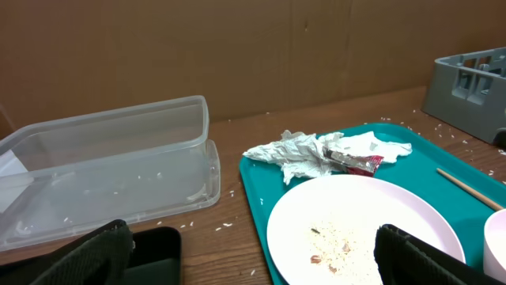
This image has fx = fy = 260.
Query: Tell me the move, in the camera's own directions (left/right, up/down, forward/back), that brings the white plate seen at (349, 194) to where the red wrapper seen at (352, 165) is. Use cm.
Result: 1.3 cm right, 3.5 cm up, 2.4 cm forward
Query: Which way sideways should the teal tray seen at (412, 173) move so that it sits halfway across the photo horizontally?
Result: left
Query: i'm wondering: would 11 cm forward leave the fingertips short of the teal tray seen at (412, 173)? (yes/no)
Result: yes
